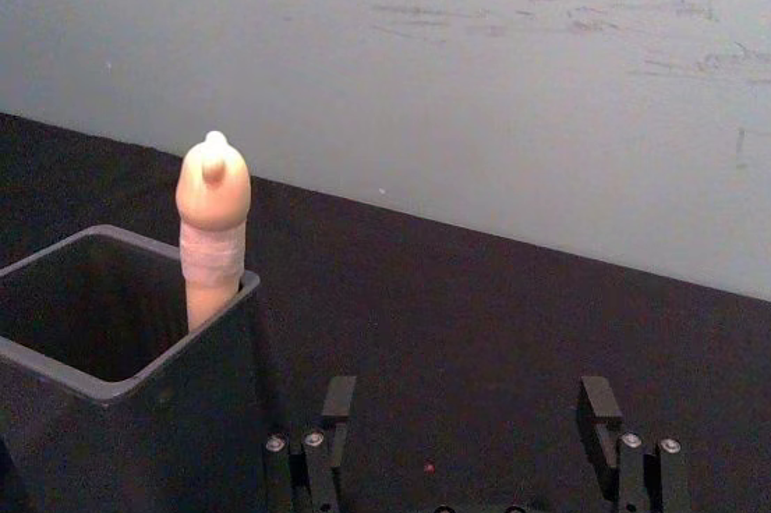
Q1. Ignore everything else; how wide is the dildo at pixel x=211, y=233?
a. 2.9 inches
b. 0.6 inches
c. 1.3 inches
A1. b.

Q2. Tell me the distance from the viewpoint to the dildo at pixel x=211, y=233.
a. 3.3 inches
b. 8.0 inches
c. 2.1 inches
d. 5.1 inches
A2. d.

